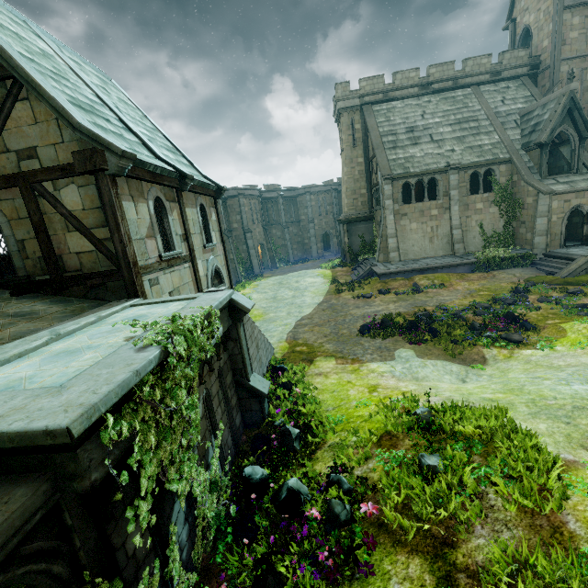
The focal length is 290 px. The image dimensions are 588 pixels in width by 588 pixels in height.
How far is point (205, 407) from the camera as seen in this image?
6.07 meters

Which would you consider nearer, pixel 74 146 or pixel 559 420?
pixel 559 420

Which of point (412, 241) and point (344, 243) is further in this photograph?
point (344, 243)

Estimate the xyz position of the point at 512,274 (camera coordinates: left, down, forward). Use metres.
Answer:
(-14.24, -1.29, 19.19)

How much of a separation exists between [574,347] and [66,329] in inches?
539

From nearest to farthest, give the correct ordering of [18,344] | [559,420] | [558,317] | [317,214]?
[18,344] → [559,420] → [558,317] → [317,214]

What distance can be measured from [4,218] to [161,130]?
9159 millimetres

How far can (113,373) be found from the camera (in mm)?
3521

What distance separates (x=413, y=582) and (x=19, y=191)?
38.4 feet

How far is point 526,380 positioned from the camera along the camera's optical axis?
782cm

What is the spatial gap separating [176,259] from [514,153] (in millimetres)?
25084

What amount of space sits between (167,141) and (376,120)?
19.1 metres

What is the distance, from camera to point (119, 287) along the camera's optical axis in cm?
830

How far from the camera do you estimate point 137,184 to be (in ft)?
29.1

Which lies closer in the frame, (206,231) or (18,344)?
(18,344)

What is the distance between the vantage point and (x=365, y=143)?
90.9 ft

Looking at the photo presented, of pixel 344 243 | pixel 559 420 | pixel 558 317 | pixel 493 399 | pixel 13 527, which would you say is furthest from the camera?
pixel 344 243

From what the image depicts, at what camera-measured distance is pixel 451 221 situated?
2284 cm

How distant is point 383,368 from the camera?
10.1m

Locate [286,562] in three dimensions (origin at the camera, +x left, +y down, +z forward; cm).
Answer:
(11, 378, 413)

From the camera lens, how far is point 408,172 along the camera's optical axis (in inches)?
893

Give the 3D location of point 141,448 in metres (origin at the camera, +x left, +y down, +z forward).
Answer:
(1.86, 1.88, 3.57)

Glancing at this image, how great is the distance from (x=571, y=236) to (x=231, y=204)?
31.2 m
